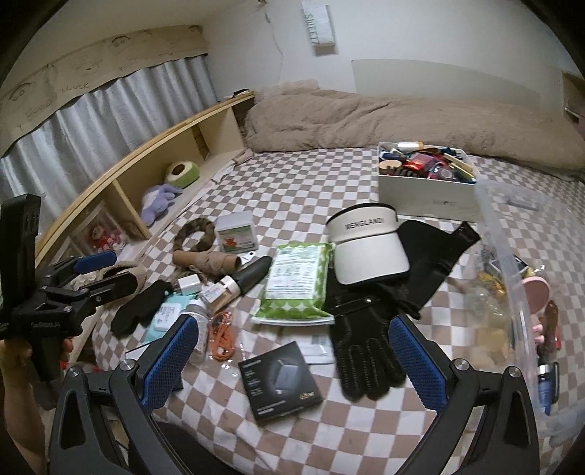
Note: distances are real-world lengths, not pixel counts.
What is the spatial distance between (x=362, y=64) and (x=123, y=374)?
1.319 meters

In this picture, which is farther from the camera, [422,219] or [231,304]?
[422,219]

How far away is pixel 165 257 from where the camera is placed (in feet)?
1.982

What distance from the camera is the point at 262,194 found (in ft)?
2.468

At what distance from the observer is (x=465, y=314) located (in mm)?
311

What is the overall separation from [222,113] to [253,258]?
84.1 cm

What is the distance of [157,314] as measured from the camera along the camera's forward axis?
0.424 metres

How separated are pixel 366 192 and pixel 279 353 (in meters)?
0.522

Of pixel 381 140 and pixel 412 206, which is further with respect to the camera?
pixel 381 140

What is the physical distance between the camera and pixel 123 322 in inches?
16.61

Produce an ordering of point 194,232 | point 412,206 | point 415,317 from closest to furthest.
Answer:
1. point 415,317
2. point 412,206
3. point 194,232

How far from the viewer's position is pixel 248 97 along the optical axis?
1010 millimetres

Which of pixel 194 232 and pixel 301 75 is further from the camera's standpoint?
pixel 301 75

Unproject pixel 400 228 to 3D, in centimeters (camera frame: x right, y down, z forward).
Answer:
(22.8, -5.1, 44.7)

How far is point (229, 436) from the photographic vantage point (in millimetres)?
255

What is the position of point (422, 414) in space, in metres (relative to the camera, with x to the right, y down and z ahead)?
(0.184, 0.235, 0.222)

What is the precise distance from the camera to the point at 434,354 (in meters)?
0.071

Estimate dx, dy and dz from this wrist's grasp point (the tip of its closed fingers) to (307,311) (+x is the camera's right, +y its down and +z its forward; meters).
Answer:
(0.020, 0.059, 0.222)

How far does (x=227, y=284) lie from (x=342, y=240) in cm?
25.1

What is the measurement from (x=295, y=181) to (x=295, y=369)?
649 millimetres

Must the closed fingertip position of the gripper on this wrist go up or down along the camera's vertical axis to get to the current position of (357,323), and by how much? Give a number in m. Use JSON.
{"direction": "down", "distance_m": 0.080}

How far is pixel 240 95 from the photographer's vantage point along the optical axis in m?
0.959

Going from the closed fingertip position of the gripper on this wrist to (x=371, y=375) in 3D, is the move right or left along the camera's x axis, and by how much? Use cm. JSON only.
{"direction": "right", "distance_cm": 11.0}

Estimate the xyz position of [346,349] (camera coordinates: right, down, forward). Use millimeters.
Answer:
(79, 148, 313)

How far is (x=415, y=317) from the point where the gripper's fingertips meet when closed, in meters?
0.220

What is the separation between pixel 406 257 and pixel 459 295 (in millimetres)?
136

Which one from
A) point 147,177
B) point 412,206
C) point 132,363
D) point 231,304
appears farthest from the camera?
point 147,177
